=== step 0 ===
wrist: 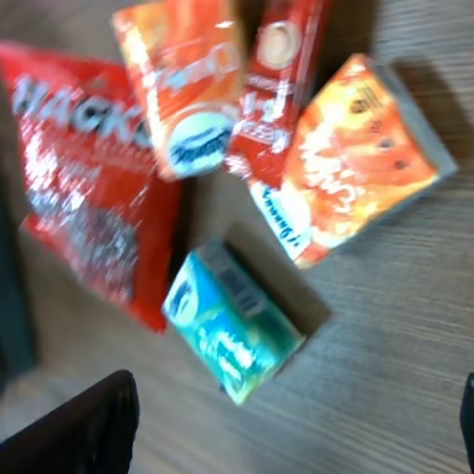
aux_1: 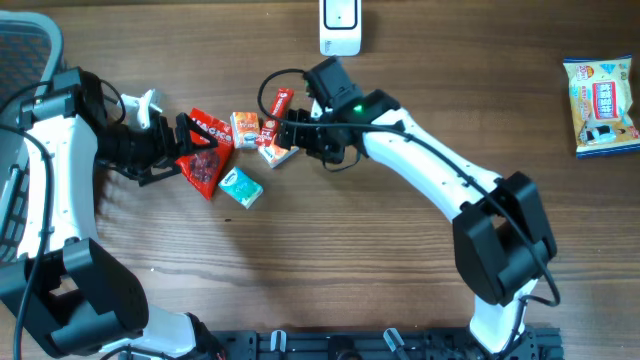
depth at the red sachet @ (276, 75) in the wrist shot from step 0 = 163 mm.
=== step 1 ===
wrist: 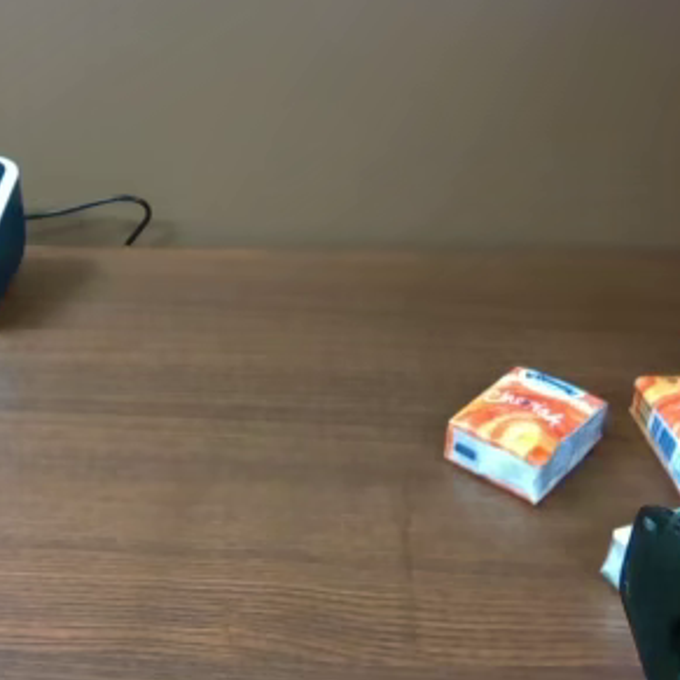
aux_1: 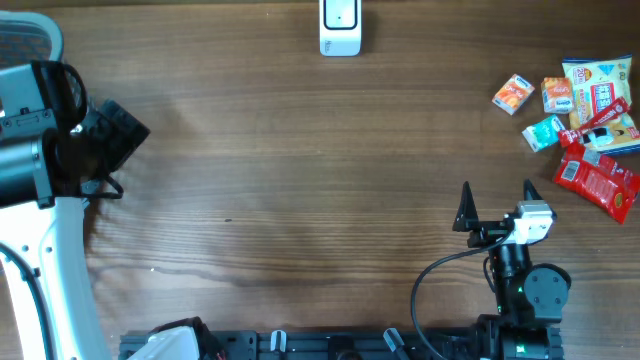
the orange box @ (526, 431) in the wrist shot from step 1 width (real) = 63 mm.
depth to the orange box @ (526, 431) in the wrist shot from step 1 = 367 mm.
